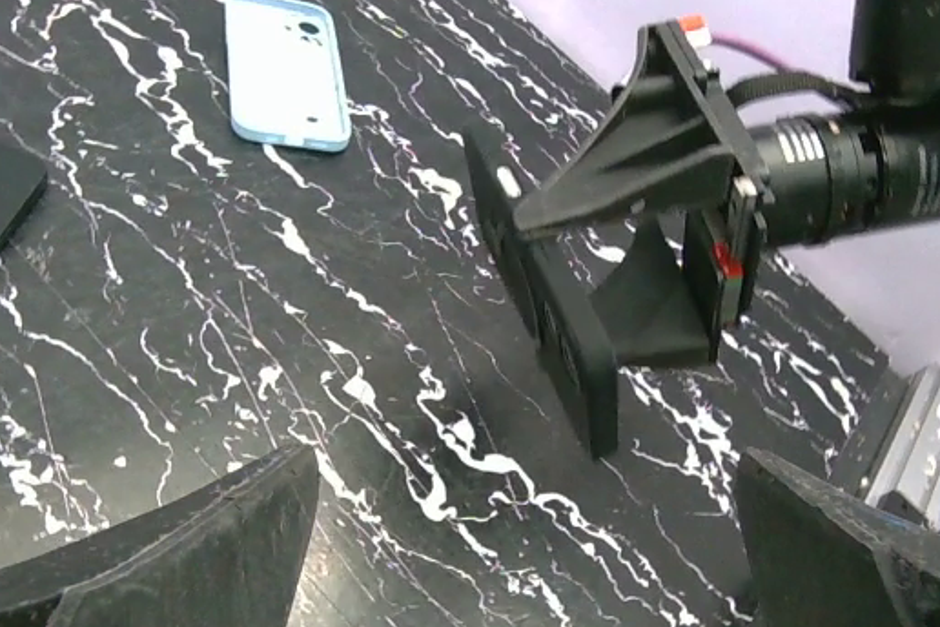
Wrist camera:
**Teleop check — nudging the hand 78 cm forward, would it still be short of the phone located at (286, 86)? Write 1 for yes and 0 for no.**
0

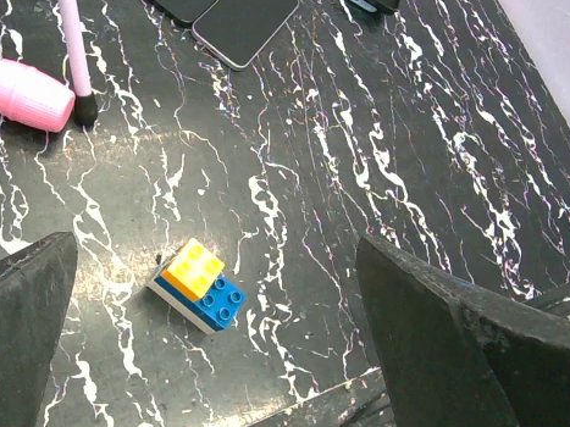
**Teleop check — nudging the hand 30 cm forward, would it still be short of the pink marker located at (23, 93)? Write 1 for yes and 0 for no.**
0

